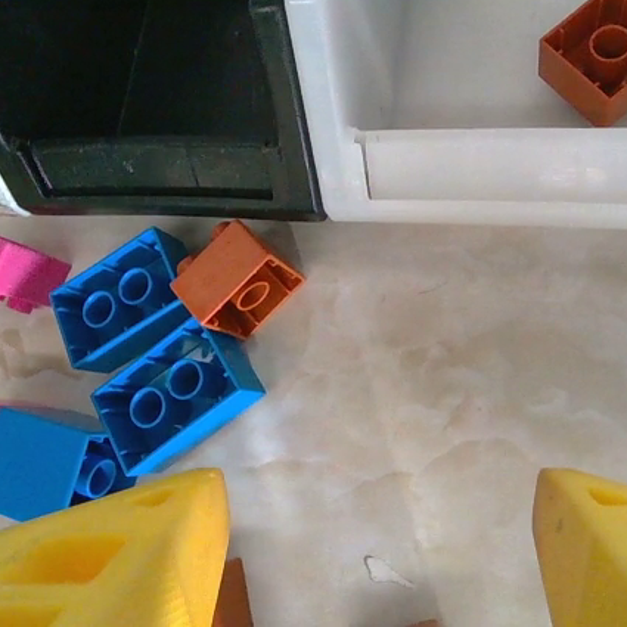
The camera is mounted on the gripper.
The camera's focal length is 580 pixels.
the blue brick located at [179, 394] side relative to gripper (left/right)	left
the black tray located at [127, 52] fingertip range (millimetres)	233
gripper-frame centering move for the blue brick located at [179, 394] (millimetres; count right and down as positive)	-65, +44
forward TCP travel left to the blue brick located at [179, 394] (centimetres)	8.6
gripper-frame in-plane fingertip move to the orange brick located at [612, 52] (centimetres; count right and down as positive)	+7.5, -5.8
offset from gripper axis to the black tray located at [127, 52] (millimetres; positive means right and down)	-108, -52
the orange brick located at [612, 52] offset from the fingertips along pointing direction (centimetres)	12.9
